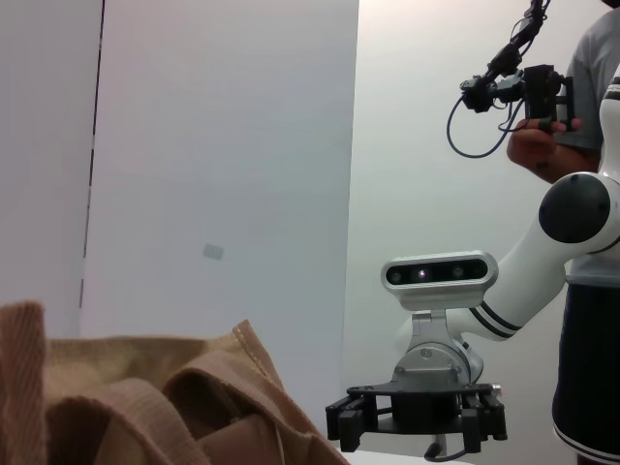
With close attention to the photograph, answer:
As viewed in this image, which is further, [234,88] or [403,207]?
[403,207]

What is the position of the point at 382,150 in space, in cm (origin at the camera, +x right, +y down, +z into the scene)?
(25.0, -26.9, 187.5)

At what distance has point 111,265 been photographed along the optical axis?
0.926 m

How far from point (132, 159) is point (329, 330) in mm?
408

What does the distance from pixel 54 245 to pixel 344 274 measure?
426 millimetres

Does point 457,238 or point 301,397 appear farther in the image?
point 457,238

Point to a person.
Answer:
(586,144)

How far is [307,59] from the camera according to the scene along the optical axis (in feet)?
2.970

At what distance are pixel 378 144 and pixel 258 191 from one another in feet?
3.415

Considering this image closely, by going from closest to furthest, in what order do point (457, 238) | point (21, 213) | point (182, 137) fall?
1. point (21, 213)
2. point (182, 137)
3. point (457, 238)

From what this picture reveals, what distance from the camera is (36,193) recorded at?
0.812 meters

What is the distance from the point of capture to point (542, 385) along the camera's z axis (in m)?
1.705

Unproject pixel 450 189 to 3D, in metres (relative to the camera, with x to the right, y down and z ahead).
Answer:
(0.458, -0.143, 1.841)

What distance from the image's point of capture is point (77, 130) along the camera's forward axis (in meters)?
0.896

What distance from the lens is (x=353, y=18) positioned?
90.2 cm

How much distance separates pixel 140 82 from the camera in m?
0.932

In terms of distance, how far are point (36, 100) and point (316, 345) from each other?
0.522 meters

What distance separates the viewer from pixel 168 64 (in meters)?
0.929
